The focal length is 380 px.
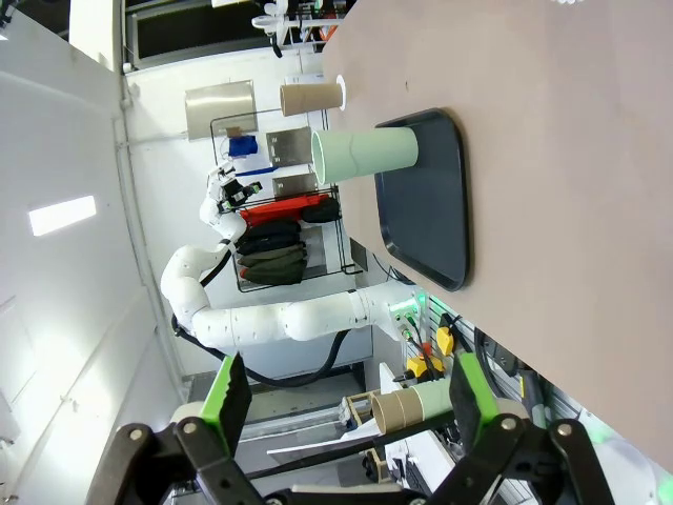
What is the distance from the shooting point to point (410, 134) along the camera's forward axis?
575mm

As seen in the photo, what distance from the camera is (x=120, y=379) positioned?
2.81 m

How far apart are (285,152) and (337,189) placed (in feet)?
2.43

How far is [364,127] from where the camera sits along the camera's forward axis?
81.8cm

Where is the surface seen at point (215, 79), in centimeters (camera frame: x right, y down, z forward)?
(-140.1, -210.2, 378.4)

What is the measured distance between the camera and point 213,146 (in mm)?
3976

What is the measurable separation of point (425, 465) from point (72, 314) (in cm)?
248.6

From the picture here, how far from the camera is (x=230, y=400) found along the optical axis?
11.7 centimetres

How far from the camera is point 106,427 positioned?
231.4 centimetres

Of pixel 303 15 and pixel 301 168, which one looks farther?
pixel 301 168

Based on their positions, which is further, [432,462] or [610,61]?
[432,462]

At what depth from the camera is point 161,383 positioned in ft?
12.70

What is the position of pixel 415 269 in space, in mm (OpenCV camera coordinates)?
(135, 7, 660)

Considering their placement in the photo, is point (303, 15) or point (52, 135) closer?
point (52, 135)

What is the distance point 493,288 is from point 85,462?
8.729 ft

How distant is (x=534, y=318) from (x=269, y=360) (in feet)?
13.68

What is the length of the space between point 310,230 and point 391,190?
382.3 cm

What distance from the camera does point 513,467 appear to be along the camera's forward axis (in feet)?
0.29

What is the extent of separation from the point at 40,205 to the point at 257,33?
3084mm

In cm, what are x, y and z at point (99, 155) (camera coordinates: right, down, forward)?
(-226.2, -104.3, 298.6)

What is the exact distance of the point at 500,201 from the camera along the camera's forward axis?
408mm

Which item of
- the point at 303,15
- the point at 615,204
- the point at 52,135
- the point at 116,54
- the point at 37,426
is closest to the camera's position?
the point at 615,204

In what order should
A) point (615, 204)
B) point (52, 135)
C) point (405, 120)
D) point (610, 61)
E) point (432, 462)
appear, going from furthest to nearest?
point (52, 135)
point (432, 462)
point (405, 120)
point (615, 204)
point (610, 61)
